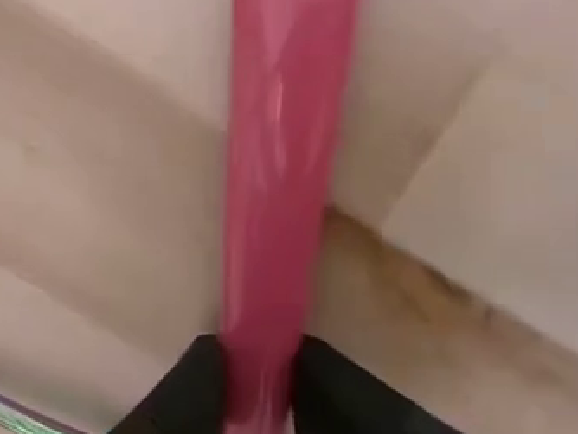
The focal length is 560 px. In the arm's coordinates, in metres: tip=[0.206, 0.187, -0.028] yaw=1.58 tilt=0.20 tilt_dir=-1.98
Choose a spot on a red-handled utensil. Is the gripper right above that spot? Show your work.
Red-handled utensil: pixel (286, 168)
Spot straight below the gripper: (266, 354)
Gap right in the image: about 0.003 m
Gap up in the image: about 0.038 m
Image right, in the arm's axes = (cos(yaw), sin(yaw)) = (cos(1.58), sin(1.58)) = (-0.009, 1.000)
Image up, in the arm's axes = (-sin(yaw), cos(yaw)) = (-1.000, -0.009)
Move = gap right * image right + gap up * image up = 0.003 * (-0.009, 1.000) + 0.038 * (-1.000, -0.009) = (-0.038, 0.003) m
New position = tip + move = (0.206, 0.187) + (-0.038, 0.003) = (0.168, 0.190) m
Distance to move = sqrt((-0.038)^2 + 0.003^2) = 0.038 m
Lined up (within 0.02 m)? 0.038 >= 0.02, so no
